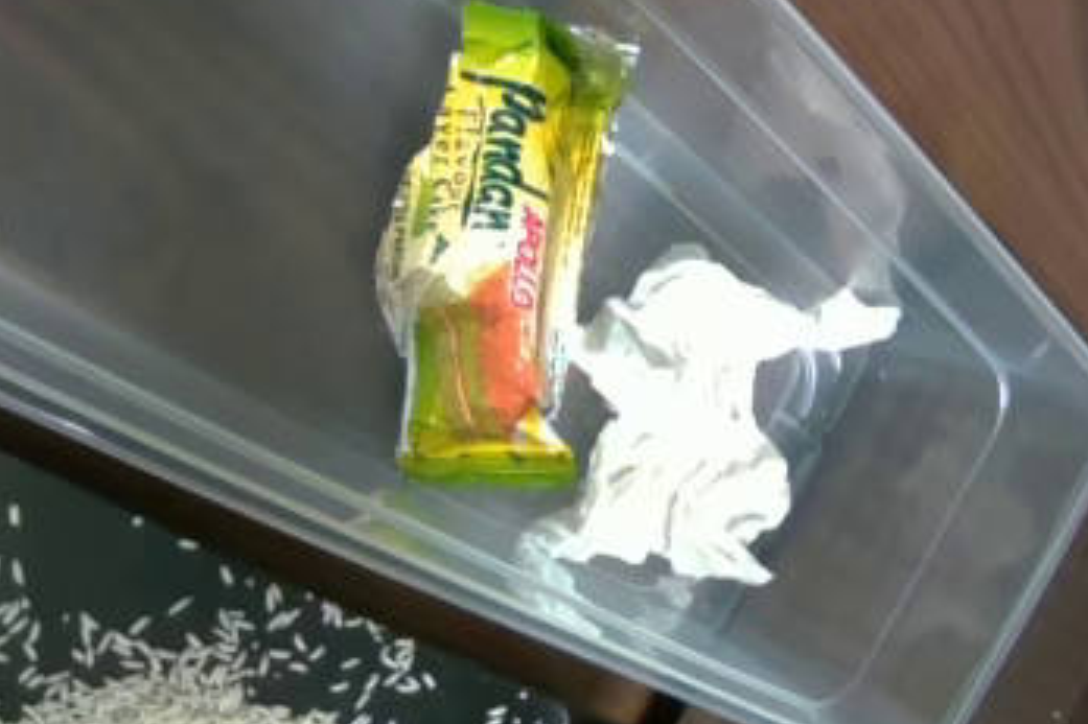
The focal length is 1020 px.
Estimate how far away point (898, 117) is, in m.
0.366
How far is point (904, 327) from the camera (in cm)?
32.2
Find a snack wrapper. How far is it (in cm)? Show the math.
Position in the image: (493, 202)
Opposite edges: (387, 232), (580, 259)
Span in the image = √((580 − 387)² + (259 − 232)²) = 195 px
Physical span ≈ 5.1 cm
Distance = focal length × physical span / span in the image = 1020 × 5.1 / 195 = 26.7 cm
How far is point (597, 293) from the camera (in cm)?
31.3
